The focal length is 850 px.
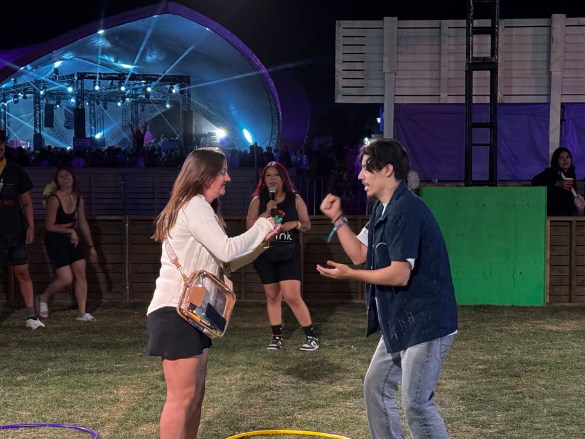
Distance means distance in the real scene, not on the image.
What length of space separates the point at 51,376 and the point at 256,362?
6.24 ft

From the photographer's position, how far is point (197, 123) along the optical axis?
1807 inches

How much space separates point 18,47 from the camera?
3095 centimetres

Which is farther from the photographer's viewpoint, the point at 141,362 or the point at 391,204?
the point at 141,362

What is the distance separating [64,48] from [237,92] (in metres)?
8.88

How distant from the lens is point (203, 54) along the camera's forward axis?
124 ft

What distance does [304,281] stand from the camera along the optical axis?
12228 millimetres

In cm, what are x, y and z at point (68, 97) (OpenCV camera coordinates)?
(-999, -544, 3797)

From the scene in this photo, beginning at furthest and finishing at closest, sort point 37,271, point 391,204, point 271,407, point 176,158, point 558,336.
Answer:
point 176,158 → point 37,271 → point 558,336 → point 271,407 → point 391,204

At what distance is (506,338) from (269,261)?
2848mm

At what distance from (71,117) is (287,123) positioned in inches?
400

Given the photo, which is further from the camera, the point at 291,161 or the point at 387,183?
the point at 291,161

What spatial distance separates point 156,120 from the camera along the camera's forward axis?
42.1 metres

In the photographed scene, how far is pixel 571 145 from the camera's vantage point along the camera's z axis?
62.5 feet

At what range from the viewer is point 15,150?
23.2 meters

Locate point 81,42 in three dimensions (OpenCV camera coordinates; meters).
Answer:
(-8.59, -7.21, 34.69)

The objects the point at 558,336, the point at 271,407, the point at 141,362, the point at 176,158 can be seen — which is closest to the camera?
the point at 271,407

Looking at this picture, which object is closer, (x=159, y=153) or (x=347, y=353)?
(x=347, y=353)

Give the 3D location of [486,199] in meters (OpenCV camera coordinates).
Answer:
(2.72, -0.27, 11.91)

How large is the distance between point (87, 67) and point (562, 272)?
3219 cm

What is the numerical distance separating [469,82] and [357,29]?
2.67m

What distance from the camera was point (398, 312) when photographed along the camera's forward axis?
4.36m

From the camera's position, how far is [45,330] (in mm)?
9901
